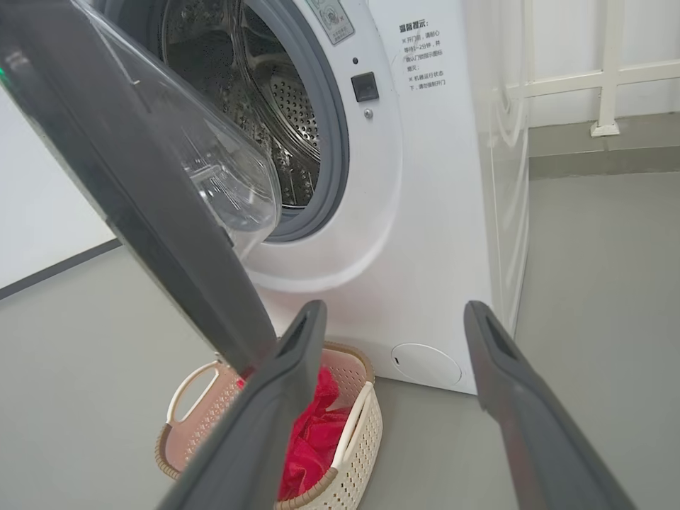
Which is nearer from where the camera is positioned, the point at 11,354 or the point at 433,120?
the point at 433,120

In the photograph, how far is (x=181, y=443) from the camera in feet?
1.619

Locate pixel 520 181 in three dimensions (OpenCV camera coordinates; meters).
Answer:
(0.269, -0.109, 0.488)

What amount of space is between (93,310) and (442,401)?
112.3 cm

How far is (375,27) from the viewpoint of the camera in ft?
0.830

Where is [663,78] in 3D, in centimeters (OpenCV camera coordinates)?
(77.1, -42.5, 71.7)

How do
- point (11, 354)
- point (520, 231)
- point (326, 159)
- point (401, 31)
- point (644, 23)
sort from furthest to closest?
point (11, 354) > point (644, 23) > point (520, 231) > point (326, 159) > point (401, 31)

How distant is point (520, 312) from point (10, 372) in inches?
51.66

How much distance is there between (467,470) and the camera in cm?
41.3

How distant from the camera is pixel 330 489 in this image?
339 millimetres

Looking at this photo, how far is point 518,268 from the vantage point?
1.711 ft

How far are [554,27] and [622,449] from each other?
36.05 inches

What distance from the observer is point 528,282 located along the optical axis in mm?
625

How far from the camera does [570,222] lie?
72.4 centimetres

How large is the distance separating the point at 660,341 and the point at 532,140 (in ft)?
2.160

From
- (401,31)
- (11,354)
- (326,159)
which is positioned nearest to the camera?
(401,31)

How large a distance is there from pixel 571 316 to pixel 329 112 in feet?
1.658

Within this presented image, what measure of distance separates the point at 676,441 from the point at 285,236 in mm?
532

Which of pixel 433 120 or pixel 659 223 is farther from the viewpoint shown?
pixel 659 223

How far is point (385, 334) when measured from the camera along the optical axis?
473 millimetres

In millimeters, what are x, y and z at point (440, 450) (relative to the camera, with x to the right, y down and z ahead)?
(132, 261, 445)

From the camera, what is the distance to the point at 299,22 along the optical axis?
290 mm

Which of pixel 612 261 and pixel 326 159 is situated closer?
pixel 326 159
